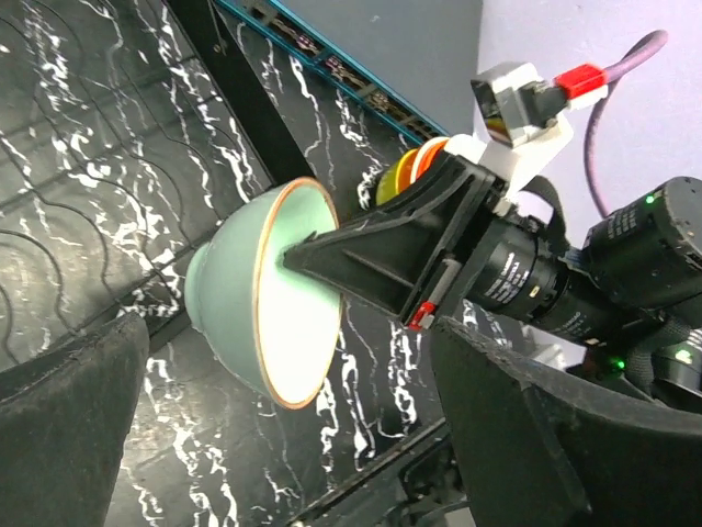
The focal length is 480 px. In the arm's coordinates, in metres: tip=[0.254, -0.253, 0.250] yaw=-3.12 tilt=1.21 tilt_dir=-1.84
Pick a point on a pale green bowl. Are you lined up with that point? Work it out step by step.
Pale green bowl: pixel (253, 318)
Going straight down, the gripper lands at: (89, 353)
Gap right in the picture ≈ 0.017 m
Gap up in the picture ≈ 0.008 m
Picture right, in the arm's axes = (cos(yaw), sin(yaw)) = (cos(-3.12), sin(-3.12)) = (-1.000, -0.022)
Picture up, in the arm's axes = (-sin(yaw), cos(yaw)) = (0.022, -1.000)
Move = gap right × picture right + gap up × picture up = 0.017 × (-1.000, -0.022) + 0.008 × (0.022, -1.000) = (-0.017, -0.008) m
Goal = tip + move = (0.254, -0.253) + (-0.017, -0.008) = (0.237, -0.261) m
Length of the move = √((-0.017)² + (-0.008)²) = 0.019 m
Lined up (within 0.02 m)? 0.019 < 0.02, so yes
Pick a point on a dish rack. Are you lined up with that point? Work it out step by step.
Dish rack: pixel (49, 165)
Going straight down, the gripper lands at: (89, 353)
Gap right in the picture ≈ -0.040 m
Gap up in the picture ≈ 0.131 m
Picture right, in the arm's axes = (cos(yaw), sin(yaw)) = (cos(-3.12), sin(-3.12)) = (-1.000, -0.022)
Picture up, in the arm's axes = (-sin(yaw), cos(yaw)) = (0.022, -1.000)
Move = gap right × picture right + gap up × picture up = -0.040 × (-1.000, -0.022) + 0.131 × (0.022, -1.000) = (0.043, -0.130) m
Goal = tip + move = (0.254, -0.253) + (0.043, -0.130) = (0.297, -0.383) m
Length of the move = √(0.043² + (-0.130)²) = 0.137 m
Lined up (within 0.02 m)? 0.137 ≥ 0.02, so no
